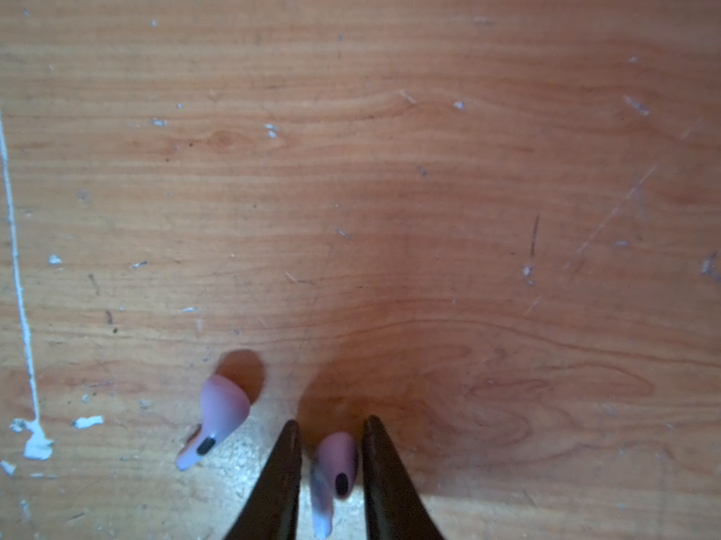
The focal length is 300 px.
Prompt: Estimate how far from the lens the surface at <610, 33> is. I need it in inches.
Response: 3.7 inches

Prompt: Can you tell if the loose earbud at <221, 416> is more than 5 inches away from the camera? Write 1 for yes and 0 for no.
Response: 0

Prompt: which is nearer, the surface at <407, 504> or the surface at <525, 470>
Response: the surface at <407, 504>

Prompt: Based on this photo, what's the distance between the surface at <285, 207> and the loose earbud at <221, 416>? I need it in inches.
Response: 2.4 inches

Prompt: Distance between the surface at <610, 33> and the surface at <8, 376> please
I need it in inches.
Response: 8.6 inches

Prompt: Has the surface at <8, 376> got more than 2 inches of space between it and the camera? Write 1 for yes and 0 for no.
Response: 1

